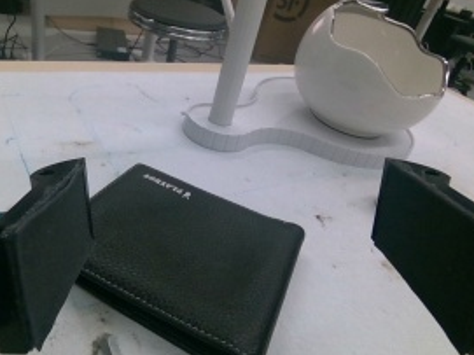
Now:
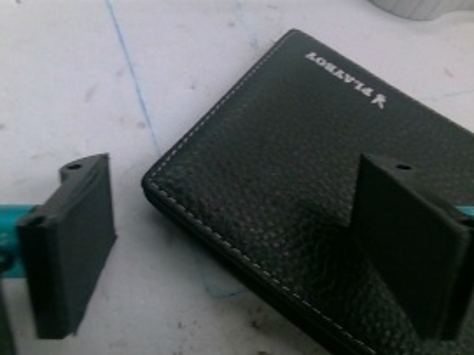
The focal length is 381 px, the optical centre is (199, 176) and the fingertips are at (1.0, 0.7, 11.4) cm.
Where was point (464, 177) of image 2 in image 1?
[234, 229]
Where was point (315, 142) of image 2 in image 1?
[143, 220]
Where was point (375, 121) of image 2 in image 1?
[183, 206]
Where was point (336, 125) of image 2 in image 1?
[159, 209]
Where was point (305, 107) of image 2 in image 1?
[138, 203]
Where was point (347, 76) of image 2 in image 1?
[168, 184]
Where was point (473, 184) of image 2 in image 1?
[239, 232]
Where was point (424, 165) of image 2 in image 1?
[211, 225]
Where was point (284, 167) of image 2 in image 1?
[129, 233]
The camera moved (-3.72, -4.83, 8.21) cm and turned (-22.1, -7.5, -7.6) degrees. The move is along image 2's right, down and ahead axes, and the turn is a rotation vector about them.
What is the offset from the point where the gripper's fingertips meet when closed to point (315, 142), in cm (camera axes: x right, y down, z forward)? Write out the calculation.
In image 1: (143, 220)
Lens distortion: small
Corrected for the turn = (143, 220) rotated by (22.1, 7.5, 7.6) degrees = (197, 66)
Parallax in x = 197 - 315 = -118 px
Pixels from centre = 197 - 199 = -2 px
Depth = (focal length * move right - pixels from centre * move ahead) / parallax = (381 * (-3.72) - (-2) * 8.21) / (-118) = (-1417.32 - (-16.42)) / (-118) = -1400.9 / (-118) = 11.9 cm
Right of the camera = (x - centre x) * depth / focal length = (315 - 199) * 11.9 / 381 = 3.6 cm
Down from the camera = (y - centre y) * depth / focal length = (142 - 176) * 11.9 / 381 = -1.1 cm
From the fingertips = (right, down, depth) - fingertips = (3.6, -1.1, 11.9) - (1.0, 0.7, 11.4) = (2.6, -1.8, 0.5) cm
Between the fingers? maybe
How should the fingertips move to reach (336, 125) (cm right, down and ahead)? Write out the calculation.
In image 1: (159, 209)
Lens distortion: small
Corrected for the turn = (159, 209) rotated by (22.1, 7.5, 7.6) degrees = (215, 56)
Parallax in x = 215 - 336 = -121 px
Pixels from centre = 215 - 199 = 16 px
Depth = (focal length * move right - pixels from centre * move ahead) / parallax = (381 * (-3.72) - 16 * 8.21) / (-121) = (-1417.32 - 131.36) / (-121) = -1548.68 / (-121) = 12.8 cm
Right of the camera = (x - centre x) * depth / focal length = (336 - 199) * 12.8 / 381 = 4.6 cm
Down from the camera = (y - centre y) * depth / focal length = (125 - 176) * 12.8 / 381 = -1.7 cm
From the fingertips = (right, down, depth) - fingertips = (4.6, -1.7, 12.8) - (1.0, 0.7, 11.4) = (3.6, -2.4, 1.4) cm
Between the fingers? no
